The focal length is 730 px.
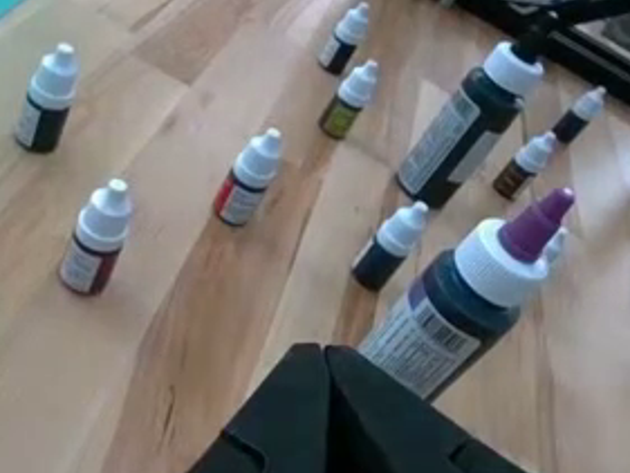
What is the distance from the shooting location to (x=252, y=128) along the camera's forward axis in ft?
1.295

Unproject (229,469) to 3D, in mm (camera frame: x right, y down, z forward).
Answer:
(-8, 21, 66)

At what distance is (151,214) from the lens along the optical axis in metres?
0.311

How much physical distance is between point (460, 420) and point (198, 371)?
0.118 meters

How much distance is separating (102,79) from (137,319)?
151mm

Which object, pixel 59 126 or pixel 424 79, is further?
pixel 424 79

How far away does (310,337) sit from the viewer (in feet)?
0.995

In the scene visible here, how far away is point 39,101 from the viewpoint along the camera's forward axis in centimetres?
28.9

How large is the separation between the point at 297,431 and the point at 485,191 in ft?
1.352

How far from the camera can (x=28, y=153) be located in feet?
0.991

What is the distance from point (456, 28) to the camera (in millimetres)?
665

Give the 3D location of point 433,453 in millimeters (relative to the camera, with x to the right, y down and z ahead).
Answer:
(11, 21, 71)

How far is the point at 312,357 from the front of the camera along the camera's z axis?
0.100m

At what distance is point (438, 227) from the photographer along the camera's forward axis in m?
0.414

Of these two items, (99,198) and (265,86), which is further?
(265,86)

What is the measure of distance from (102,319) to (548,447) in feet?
0.665

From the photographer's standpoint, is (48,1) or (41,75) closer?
(41,75)

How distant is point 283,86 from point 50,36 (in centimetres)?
14.0

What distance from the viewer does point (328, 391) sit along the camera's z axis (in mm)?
88

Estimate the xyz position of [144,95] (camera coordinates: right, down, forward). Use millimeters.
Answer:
(-88, -73, 371)

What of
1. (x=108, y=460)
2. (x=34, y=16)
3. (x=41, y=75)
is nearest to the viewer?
(x=108, y=460)

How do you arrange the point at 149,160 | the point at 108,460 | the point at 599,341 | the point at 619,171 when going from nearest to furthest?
the point at 108,460
the point at 149,160
the point at 599,341
the point at 619,171

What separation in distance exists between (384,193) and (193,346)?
17.5cm
